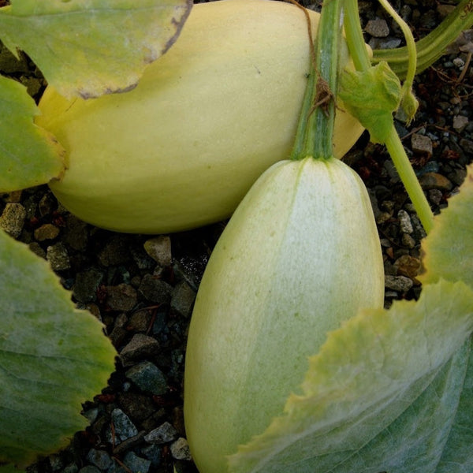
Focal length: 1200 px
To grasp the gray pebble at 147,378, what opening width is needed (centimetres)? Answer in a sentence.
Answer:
The gray pebble at 147,378 measures 1.8 cm across.
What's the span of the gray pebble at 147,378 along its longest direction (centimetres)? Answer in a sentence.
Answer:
At its longest, the gray pebble at 147,378 measures roughly 2.6 cm.
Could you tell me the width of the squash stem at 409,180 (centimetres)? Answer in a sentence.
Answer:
The real-world width of the squash stem at 409,180 is close to 0.9 cm.
